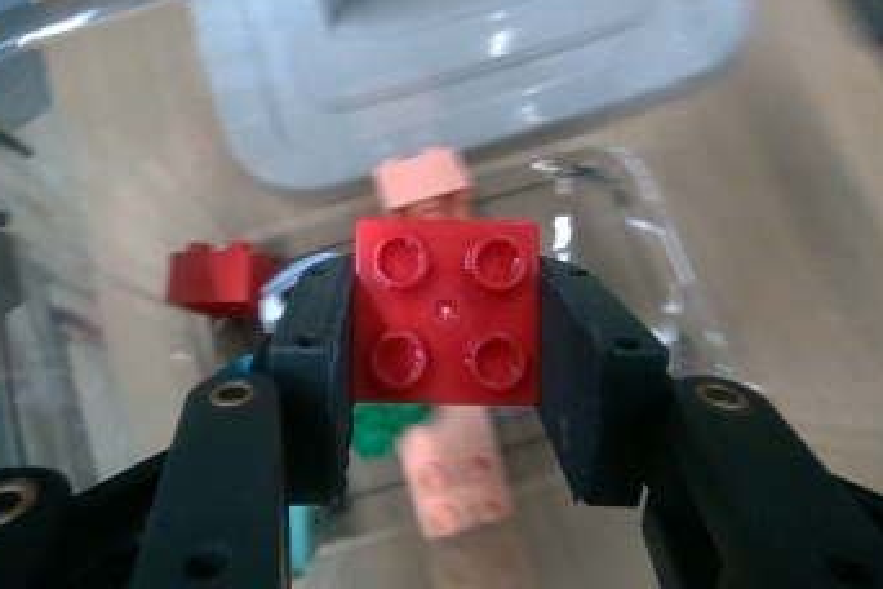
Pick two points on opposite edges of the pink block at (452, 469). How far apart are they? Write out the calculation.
Real size ~ 3.3 cm
Endpoints: (406, 481), (499, 458)
Apparent size = sqrt((499 - 406)**2 + (481 - 458)**2) = 96 px
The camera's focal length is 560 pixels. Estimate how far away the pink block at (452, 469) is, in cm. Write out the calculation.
Depth = focal length * real size / apparent size = 560 * 3.3 / 96 = 19.2 cm
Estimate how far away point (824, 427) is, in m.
0.219
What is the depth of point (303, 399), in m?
0.076
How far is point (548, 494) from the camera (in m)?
0.215
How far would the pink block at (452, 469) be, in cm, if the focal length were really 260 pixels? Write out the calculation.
Depth = focal length * real size / apparent size = 260 * 3.3 / 96 = 8.9 cm
